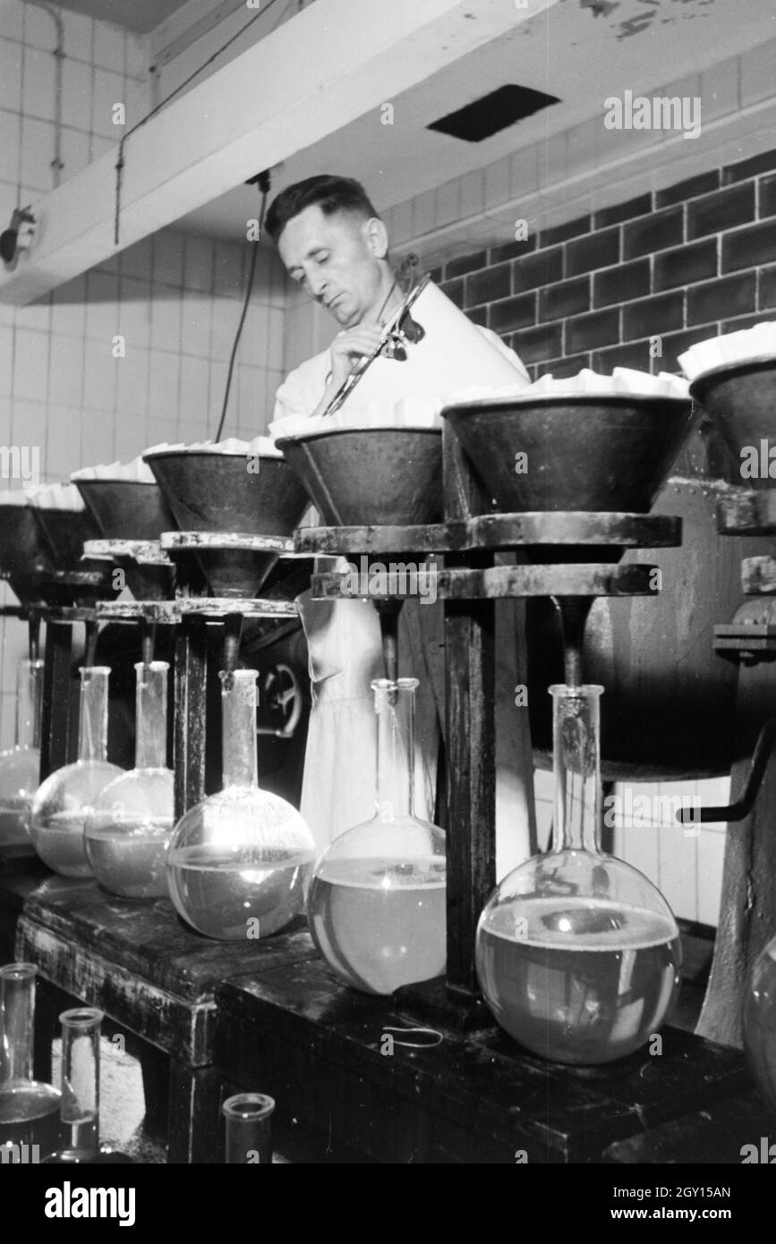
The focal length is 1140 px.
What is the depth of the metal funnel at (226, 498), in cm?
132.0
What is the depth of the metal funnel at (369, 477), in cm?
105.8
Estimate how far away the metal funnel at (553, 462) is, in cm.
88.2
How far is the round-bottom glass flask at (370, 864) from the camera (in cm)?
108.3
